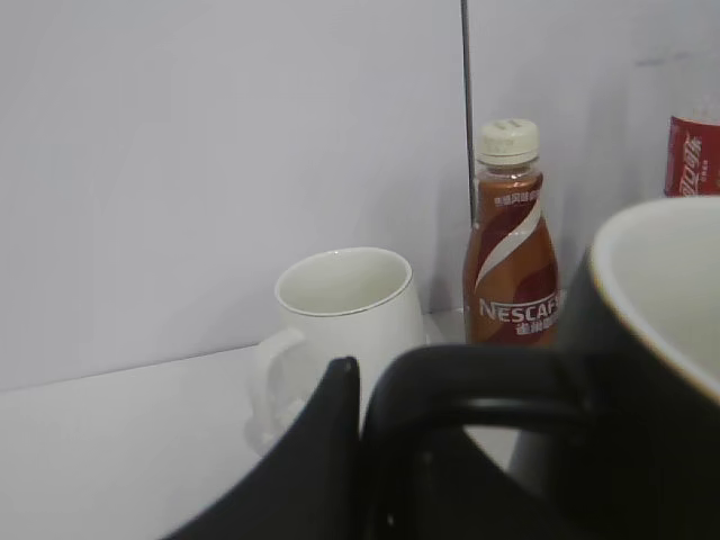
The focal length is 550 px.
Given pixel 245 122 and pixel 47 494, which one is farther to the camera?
pixel 245 122

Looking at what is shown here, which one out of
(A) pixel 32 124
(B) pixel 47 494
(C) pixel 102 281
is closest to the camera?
(B) pixel 47 494

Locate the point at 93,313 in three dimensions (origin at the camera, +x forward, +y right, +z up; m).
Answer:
(0.403, -0.192, -0.045)

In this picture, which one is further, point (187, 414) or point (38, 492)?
point (187, 414)

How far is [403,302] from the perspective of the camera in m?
0.304

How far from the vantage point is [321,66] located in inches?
14.26

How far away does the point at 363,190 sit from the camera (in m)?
0.399

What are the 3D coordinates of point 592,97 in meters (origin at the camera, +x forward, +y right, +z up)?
(0.396, 0.165, 0.109)

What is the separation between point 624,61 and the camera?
390 mm

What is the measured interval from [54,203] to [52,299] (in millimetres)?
72

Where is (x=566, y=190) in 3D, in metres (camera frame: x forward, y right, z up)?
(0.421, 0.156, 0.046)

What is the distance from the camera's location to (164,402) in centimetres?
37.8

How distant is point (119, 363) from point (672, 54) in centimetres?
46.0

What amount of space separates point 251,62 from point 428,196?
0.153 metres

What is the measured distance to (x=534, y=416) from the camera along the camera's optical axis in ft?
0.270

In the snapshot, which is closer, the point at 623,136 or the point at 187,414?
the point at 187,414

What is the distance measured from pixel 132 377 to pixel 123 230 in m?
0.110

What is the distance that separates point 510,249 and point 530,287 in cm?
2.5

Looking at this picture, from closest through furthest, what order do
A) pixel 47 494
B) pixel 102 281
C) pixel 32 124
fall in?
pixel 47 494 → pixel 32 124 → pixel 102 281

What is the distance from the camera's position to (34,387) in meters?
0.413

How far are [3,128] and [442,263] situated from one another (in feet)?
1.015

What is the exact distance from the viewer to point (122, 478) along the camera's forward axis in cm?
31.8

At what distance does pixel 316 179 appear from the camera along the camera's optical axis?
1.281ft
